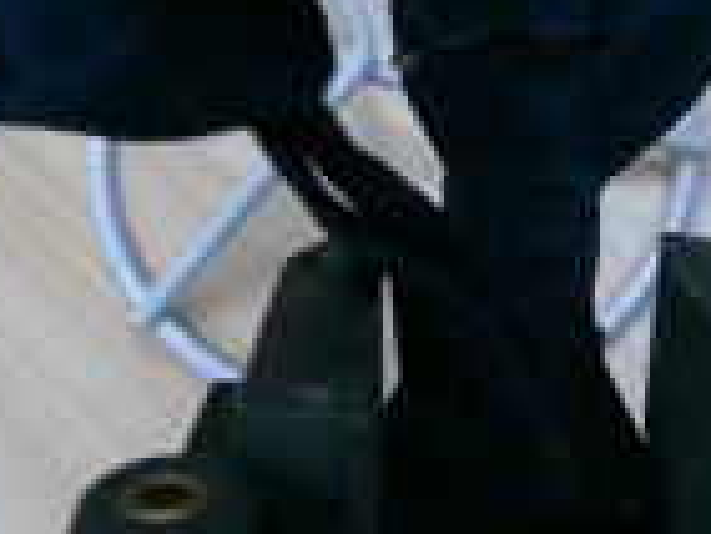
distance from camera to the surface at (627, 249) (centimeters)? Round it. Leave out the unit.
23
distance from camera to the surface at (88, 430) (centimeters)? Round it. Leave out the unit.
23
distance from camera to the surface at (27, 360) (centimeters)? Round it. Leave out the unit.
24
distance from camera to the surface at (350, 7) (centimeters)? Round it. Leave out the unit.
25
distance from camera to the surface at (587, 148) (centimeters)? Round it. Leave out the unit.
10
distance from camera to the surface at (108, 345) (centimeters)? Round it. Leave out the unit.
24
